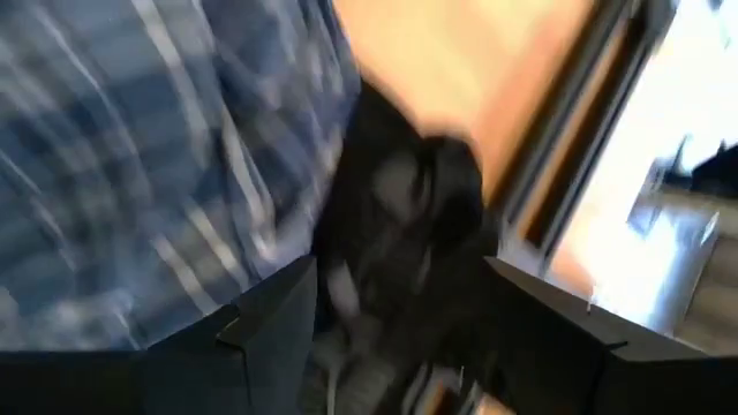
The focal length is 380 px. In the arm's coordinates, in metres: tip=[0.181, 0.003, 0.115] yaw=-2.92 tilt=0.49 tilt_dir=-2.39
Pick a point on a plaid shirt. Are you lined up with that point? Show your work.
Plaid shirt: at (178, 98)
Where the gripper would land: (325, 227)
Gap right in the image: about -0.059 m
Gap up in the image: about 0.052 m
Image right, in the arm's axes = (cos(yaw), sin(yaw)) = (cos(-2.92), sin(-2.92)) = (-0.976, -0.220)
Image up, in the arm's axes = (-sin(yaw), cos(yaw)) = (0.220, -0.976)
Move = gap right * image right + gap up * image up = -0.059 * (-0.976, -0.220) + 0.052 * (0.220, -0.976) = (0.069, -0.038) m
Goal = tip + move = (0.181, 0.003) + (0.069, -0.038) = (0.250, -0.035) m
Distance to move = sqrt(0.069^2 + (-0.038)^2) = 0.079 m
Lined up (within 0.02 m)? 0.079 >= 0.02, so no
